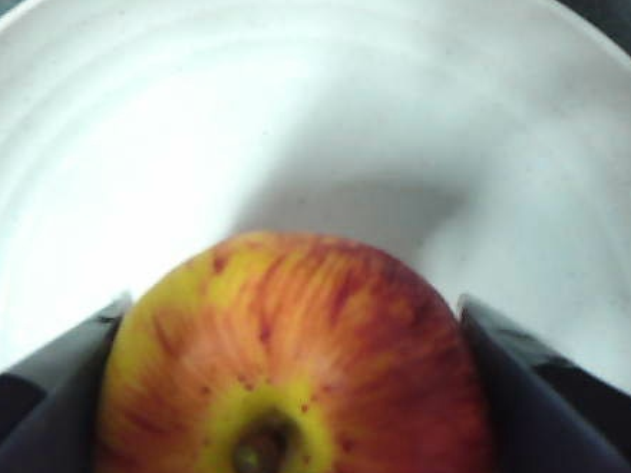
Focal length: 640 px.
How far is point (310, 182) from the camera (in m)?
0.16
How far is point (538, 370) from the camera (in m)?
0.10
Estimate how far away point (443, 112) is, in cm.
15.0
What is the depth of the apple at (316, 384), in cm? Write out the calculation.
Physical size ≈ 5.9 cm
Edges: (103, 384), (479, 384)
Apparent size = 479 - 103 = 376 px
Depth = focal length × physical size / apparent size = 640 × 5.9 / 376 = 10.0 cm
